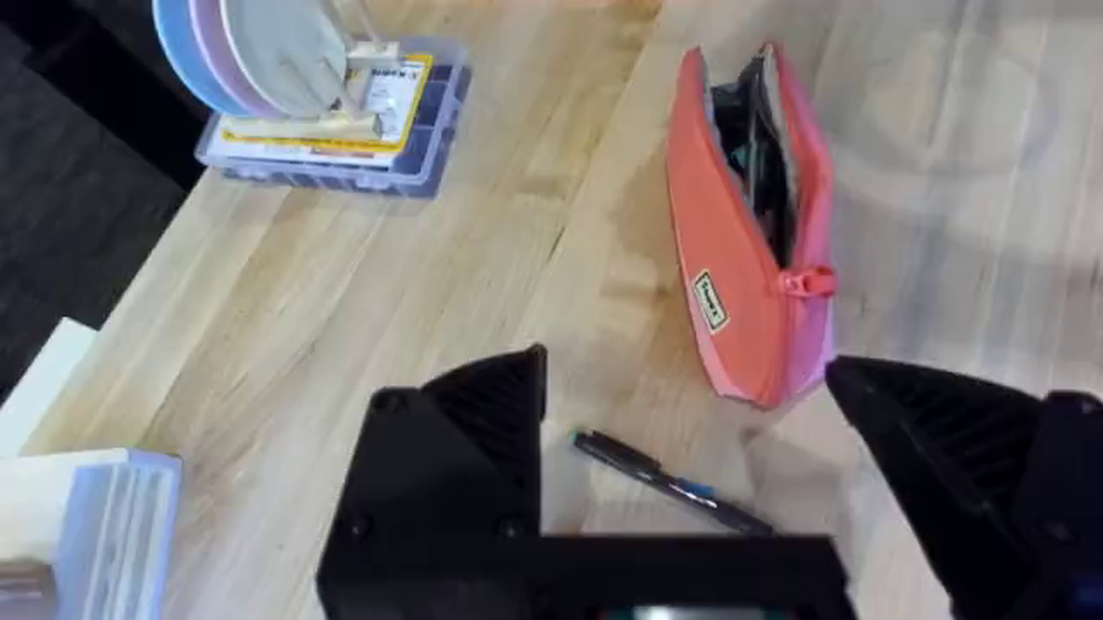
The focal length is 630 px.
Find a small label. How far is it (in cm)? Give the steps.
Location: (714, 312)
Endpoints: (698, 277), (721, 327)
Apparent size = √((721 - 698)² + (327 - 277)²) = 55 px
Actual size ≈ 3.6 cm
Depth = focal length × actual size / apparent size = 630 × 3.6 / 55 = 41.2 cm
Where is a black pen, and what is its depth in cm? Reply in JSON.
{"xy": [610, 450], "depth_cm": 39.2}
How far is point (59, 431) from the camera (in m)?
0.464
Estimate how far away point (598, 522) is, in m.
0.385
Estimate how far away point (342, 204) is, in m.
0.502
